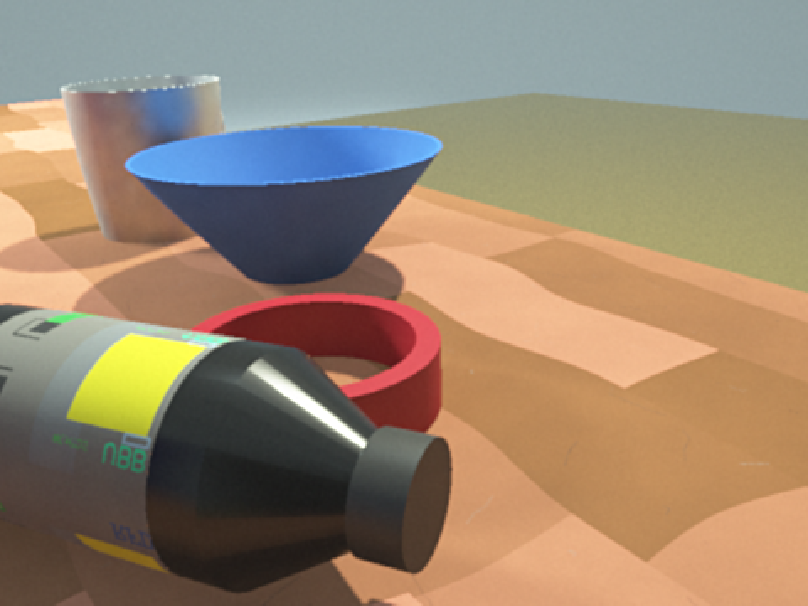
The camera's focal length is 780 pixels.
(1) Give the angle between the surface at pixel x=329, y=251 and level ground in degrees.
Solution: 50°
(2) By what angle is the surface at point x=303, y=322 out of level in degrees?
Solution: 90°
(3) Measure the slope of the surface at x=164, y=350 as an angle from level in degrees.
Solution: 8°
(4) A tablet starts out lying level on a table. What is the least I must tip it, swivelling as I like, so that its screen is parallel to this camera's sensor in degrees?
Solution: 69°
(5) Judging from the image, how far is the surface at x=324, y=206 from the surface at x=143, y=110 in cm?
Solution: 16cm
